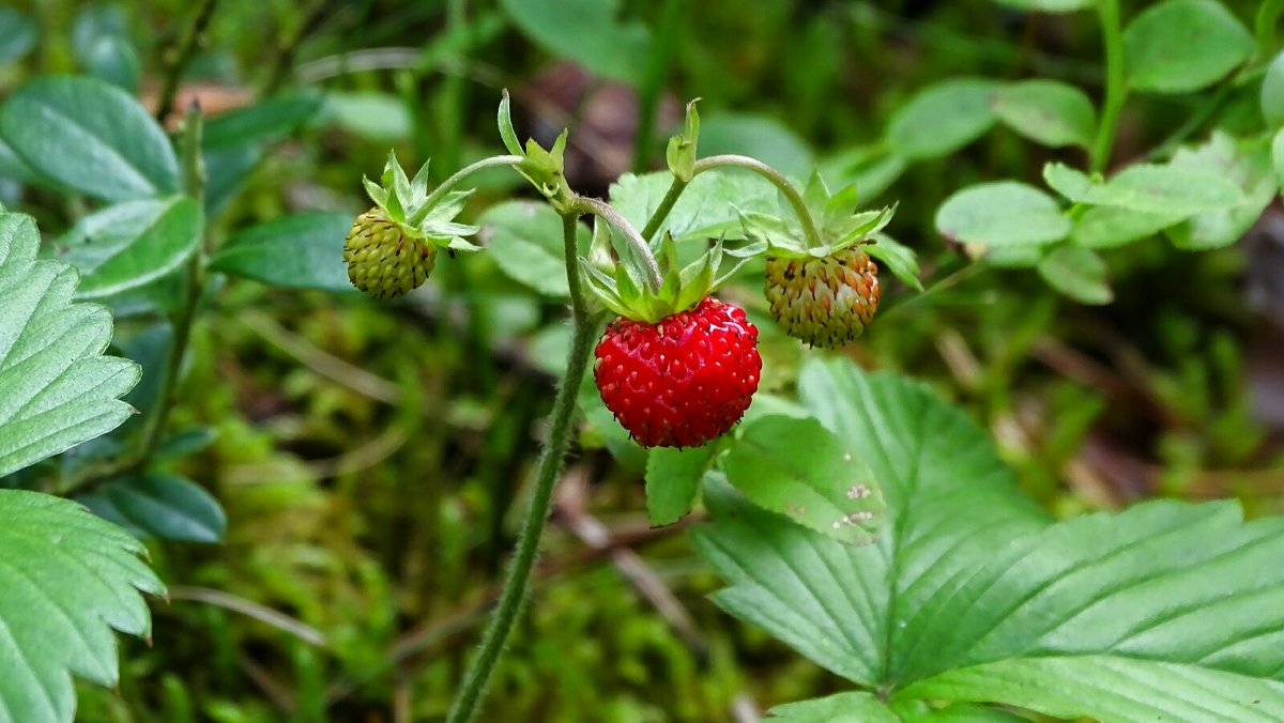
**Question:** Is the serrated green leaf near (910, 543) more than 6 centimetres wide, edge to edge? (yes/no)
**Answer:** No

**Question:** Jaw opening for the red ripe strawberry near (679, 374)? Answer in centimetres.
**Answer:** Around 1.2 centimetres across.

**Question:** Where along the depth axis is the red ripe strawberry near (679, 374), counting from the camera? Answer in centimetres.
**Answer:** That's 13.6 centimetres.

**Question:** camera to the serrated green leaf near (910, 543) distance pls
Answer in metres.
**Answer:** It's about 0.170 metres away.

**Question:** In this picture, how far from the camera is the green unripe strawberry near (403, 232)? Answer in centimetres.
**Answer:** About 13.7 centimetres from the camera.

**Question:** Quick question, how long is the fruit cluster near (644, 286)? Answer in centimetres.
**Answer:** Maybe 4.1 centimetres.

